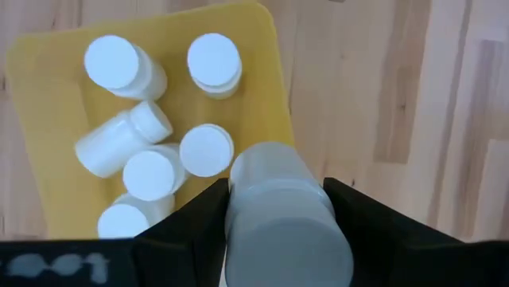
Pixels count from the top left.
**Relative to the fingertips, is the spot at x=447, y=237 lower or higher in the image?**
lower

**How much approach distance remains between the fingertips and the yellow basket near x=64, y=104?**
about 5.6 inches

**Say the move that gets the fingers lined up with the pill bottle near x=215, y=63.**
1.5 inches to the left, then 1.9 inches up

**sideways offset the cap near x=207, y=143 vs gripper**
1.8 inches to the left

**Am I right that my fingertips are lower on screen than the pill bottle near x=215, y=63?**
yes

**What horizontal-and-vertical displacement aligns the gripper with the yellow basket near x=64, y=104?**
7.5 inches to the left, then 0.4 inches up

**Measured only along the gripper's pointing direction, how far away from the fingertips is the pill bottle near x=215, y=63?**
about 3.5 inches

